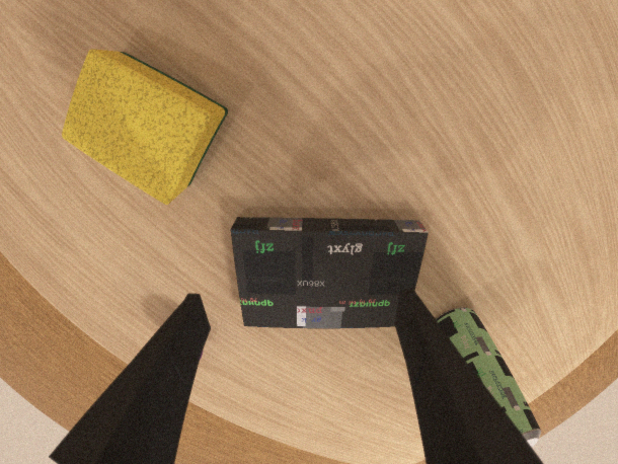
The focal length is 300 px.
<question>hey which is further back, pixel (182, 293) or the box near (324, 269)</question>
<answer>pixel (182, 293)</answer>
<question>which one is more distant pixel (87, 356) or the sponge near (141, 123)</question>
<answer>pixel (87, 356)</answer>
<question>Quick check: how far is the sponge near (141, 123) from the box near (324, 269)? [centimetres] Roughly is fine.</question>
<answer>14 cm</answer>
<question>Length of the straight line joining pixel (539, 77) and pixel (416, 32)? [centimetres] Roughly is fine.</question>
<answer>10 cm</answer>
